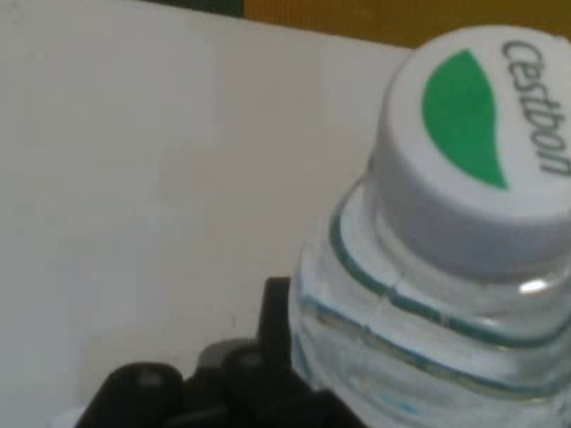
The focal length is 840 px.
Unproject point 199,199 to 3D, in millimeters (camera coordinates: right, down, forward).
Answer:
(-52, -9, 506)

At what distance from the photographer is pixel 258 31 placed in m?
0.572

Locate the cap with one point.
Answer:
[503, 146]

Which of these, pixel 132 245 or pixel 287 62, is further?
pixel 287 62

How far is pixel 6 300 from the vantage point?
0.471m

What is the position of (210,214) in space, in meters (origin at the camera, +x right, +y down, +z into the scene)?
(-0.045, 0.000, 0.502)

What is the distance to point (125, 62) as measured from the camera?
55.4 centimetres

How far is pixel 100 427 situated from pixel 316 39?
0.481 meters

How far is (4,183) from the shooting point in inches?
19.91

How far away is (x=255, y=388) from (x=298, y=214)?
1.252ft

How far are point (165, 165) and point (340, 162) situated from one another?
0.108 meters

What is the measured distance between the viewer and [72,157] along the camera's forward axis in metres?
0.517

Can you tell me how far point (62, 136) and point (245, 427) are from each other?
432 mm

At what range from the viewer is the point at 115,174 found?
1.681ft

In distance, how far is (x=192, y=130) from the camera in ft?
1.738

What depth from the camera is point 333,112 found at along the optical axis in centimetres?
54.1

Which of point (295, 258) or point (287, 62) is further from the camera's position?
point (287, 62)
